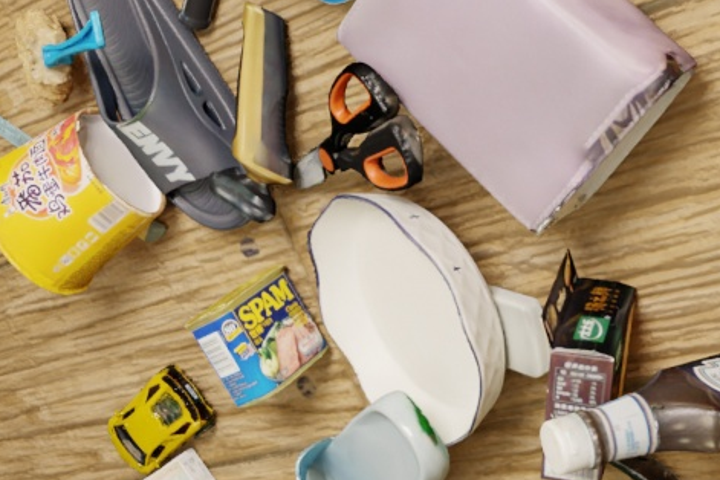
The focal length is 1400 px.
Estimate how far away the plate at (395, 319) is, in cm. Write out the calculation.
Edges: (332, 198), (470, 434)
Physical size parallel to the image plane ≈ 20.4 cm
Apparent size = √((470 − 332)² + (434 − 198)²) = 273 px
Distance from the camera = focal length × physical size / apparent size = 1400 × 20.4 / 273 = 104.6 cm
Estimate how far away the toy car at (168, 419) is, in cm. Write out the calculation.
Edges: (119, 453), (198, 388)
Physical size parallel to the image plane ≈ 9.7 cm
Apparent size = √((198 − 119)² + (453 − 388)²) = 102 px
Distance from the camera = focal length × physical size / apparent size = 1400 × 9.7 / 102 = 133.1 cm
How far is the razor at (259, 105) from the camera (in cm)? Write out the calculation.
Edges: (258, 5), (265, 183)
Physical size parallel to the image plane ≈ 13.8 cm
Apparent size = √((265 − 258)² + (183 − 5)²) = 178 px
Distance from the camera = focal length × physical size / apparent size = 1400 × 13.8 / 178 = 108.5 cm
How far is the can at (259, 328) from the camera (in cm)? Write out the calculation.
Edges: (212, 367), (308, 308)
Physical size parallel to the image plane ≈ 9.3 cm
Apparent size = √((308 − 212)² + (367 − 308)²) = 113 px
Distance from the camera = focal length × physical size / apparent size = 1400 × 9.3 / 113 = 115.2 cm
